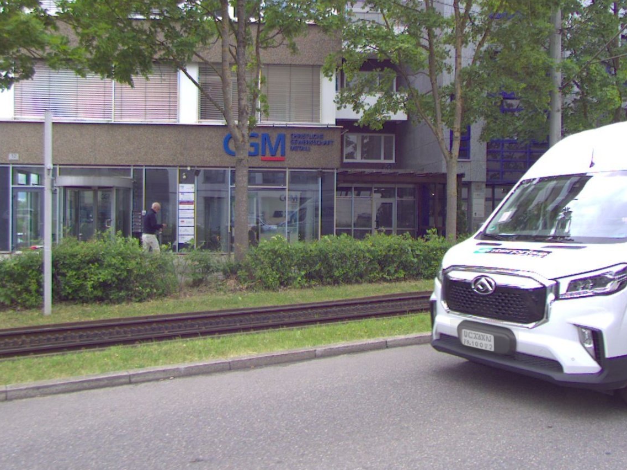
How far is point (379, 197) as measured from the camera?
26697 mm

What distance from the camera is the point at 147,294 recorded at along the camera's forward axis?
9.61m

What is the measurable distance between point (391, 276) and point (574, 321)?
26.8 feet

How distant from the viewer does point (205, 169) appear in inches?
700

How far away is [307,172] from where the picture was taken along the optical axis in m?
22.1

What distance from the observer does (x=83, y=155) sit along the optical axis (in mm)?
17067

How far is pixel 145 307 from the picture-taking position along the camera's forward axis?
883cm

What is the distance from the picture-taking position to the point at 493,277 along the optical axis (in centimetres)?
539

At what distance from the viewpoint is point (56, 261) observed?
8887mm

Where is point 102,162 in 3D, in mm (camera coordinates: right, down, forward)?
(-6928, -2286, 17273)

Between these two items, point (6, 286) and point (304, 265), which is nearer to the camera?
point (6, 286)

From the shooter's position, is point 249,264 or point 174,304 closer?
point 174,304

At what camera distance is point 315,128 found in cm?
1809

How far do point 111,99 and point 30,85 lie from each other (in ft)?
8.49

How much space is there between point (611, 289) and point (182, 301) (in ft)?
22.1

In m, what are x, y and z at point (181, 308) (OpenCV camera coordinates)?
(-2.22, 1.17, 9.01)

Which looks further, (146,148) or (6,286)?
(146,148)

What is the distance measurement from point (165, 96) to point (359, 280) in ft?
31.3

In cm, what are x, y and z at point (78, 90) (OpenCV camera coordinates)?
(-770, -454, 1707)

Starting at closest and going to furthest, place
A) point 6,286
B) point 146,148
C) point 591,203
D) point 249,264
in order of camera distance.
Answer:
point 591,203
point 6,286
point 249,264
point 146,148

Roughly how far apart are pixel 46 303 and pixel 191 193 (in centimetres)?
955

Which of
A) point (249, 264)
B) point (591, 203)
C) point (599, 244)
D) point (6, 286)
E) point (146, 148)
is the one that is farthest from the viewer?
point (146, 148)

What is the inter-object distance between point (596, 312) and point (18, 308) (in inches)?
307
